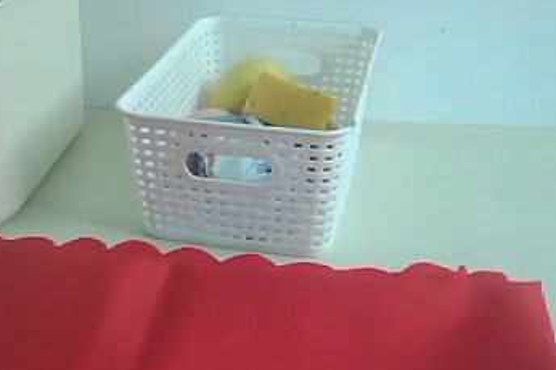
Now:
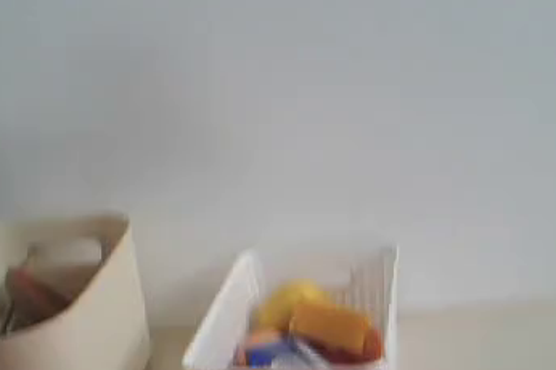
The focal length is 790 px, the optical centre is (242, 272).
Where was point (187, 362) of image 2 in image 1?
[121, 104]
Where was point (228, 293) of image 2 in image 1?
[180, 53]
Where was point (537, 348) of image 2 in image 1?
[509, 170]
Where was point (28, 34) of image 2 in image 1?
out of view
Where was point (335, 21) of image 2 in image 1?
out of view
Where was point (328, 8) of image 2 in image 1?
out of view
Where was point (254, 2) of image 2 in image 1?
out of view
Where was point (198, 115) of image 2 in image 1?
out of view
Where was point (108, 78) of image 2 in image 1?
out of view
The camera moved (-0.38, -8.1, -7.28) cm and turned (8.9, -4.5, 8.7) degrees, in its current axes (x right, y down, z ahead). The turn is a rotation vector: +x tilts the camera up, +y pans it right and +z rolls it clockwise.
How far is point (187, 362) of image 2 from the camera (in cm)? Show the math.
Match in image 1: (121, 104)
Lens distortion: small
Without the rotation = (121, 104) rotated by (-8.9, 4.5, -8.7) degrees = (171, 245)
Shift in y = 245 - 362 = -117 px
Pixels from centre = 245 - 272 = -27 px
Depth = (focal length * move down - pixels from centre * move ahead) / shift = (790 * (-8.1) - (-27) * (-7.28)) / (-117) = (-6399 - 196.56) / (-117) = -6595.56 / (-117) = 56.4 cm
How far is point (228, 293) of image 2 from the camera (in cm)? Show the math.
Match in image 1: (180, 53)
Lens distortion: small
Without the rotation = (180, 53) rotated by (-8.9, 4.5, -8.7) degrees = (221, 188)
Shift in y = 188 - 293 = -105 px
Pixels from centre = 188 - 272 = -84 px
Depth = (focal length * move down - pixels from centre * move ahead) / shift = (790 * (-8.1) - (-84) * (-7.28)) / (-105) = (-6399 - 611.52) / (-105) = -7010.52 / (-105) = 66.8 cm
